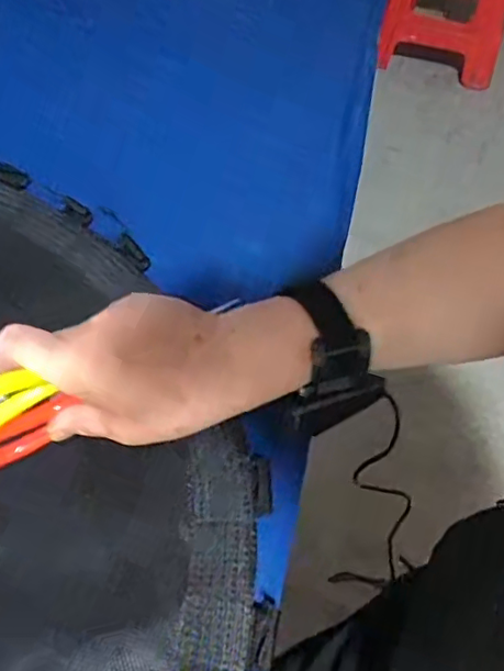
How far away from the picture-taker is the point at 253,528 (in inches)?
15.08

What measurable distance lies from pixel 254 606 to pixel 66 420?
151mm

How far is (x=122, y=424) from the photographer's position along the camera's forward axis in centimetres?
36.1

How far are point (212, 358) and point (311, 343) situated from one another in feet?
0.18

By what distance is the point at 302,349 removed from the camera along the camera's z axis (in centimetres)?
35.4

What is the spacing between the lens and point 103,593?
374mm

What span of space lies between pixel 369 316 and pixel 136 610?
0.21 metres

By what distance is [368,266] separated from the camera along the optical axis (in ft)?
1.24

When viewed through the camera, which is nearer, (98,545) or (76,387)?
(76,387)

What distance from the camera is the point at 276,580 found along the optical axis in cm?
37.9

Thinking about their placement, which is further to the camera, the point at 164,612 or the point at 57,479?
the point at 57,479

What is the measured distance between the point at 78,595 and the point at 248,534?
0.10m

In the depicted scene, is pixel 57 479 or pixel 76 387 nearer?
pixel 76 387

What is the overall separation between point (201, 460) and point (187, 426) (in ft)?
0.18

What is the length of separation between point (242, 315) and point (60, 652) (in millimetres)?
212

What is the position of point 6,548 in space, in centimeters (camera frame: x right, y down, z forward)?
(-14.9, 12.8, 38.9)

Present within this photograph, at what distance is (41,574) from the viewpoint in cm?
38.2

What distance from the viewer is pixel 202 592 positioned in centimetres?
36.5

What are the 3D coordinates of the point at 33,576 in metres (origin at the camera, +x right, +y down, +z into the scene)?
(-0.129, 0.141, 0.382)

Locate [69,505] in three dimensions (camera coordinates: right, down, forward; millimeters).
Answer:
(-113, 105, 396)

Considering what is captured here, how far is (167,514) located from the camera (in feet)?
1.27
